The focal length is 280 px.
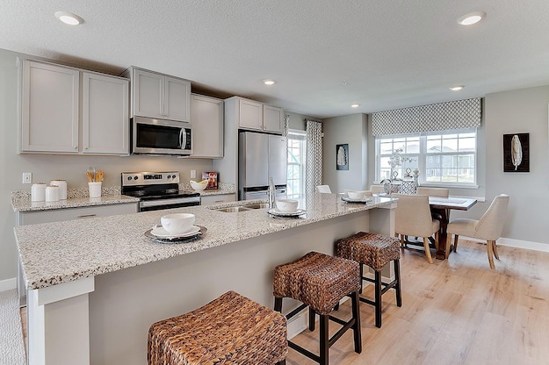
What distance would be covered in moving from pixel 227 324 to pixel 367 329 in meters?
1.50

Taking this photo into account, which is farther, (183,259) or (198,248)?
(183,259)

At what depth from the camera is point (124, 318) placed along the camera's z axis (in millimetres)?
1207

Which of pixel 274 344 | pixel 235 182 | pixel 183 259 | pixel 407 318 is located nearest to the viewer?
pixel 274 344

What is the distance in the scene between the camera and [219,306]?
1.25m

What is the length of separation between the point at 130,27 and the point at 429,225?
3915 millimetres

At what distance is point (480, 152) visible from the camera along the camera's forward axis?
484 cm

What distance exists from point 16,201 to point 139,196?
1.15m

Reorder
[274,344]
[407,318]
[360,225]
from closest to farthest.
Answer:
[274,344], [407,318], [360,225]

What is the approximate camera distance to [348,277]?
5.60 ft

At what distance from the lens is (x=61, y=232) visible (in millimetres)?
1358

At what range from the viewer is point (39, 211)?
2.60 meters

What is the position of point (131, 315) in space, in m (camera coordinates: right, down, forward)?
(-0.62, 0.58, 1.23)

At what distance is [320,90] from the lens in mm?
4321

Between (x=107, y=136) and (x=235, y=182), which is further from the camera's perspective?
(x=235, y=182)

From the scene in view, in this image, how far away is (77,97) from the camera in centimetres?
306

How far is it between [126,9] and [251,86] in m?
2.13

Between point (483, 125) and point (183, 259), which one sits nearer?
point (183, 259)

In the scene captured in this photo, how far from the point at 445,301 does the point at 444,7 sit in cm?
249

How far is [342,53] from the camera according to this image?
9.62 feet

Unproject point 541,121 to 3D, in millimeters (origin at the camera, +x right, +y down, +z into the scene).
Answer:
(3919, -896, 4087)

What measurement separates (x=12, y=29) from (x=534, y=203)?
6.60 meters

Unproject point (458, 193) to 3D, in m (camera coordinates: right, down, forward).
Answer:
(3.33, 0.20, 5.07)
